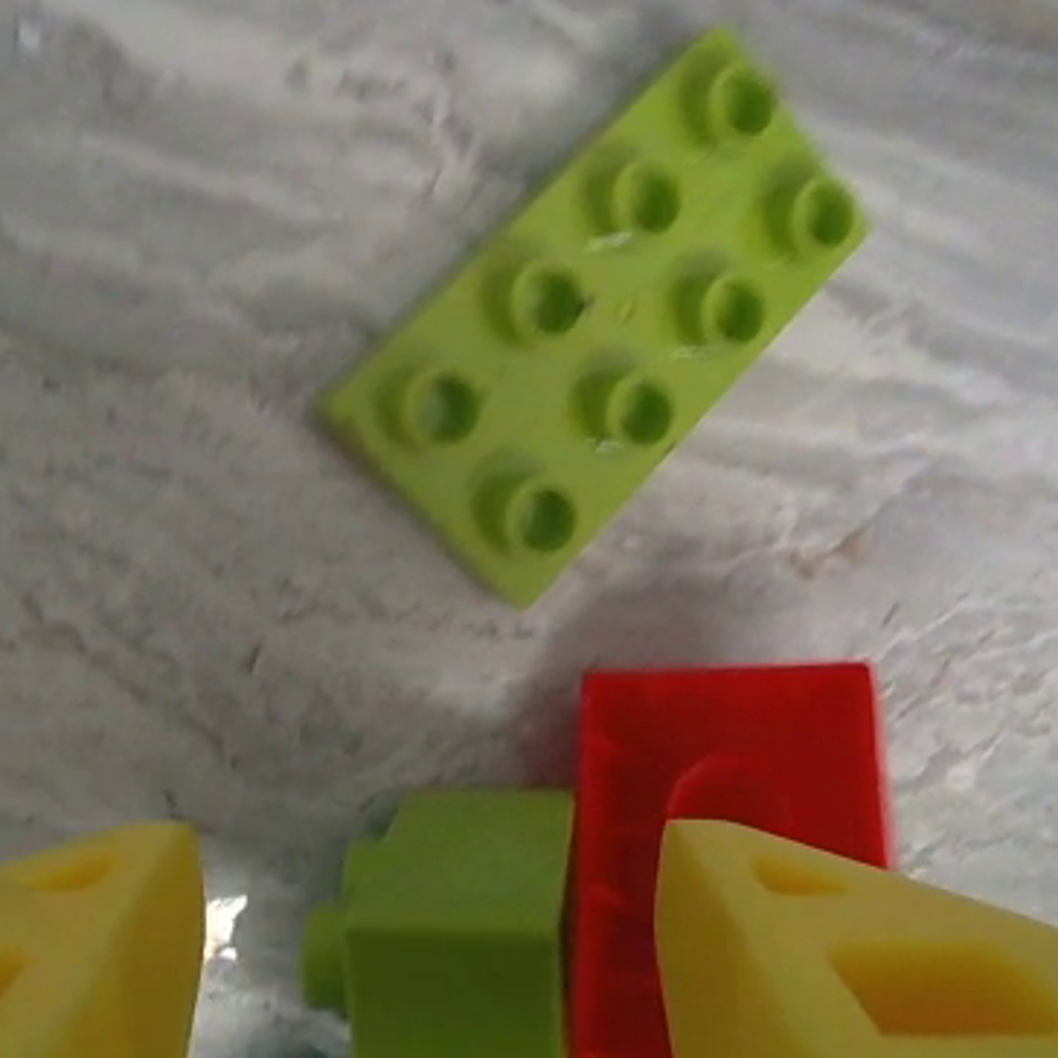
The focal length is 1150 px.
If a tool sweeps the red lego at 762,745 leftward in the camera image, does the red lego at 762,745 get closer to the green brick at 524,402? yes
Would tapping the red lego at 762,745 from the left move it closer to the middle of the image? no
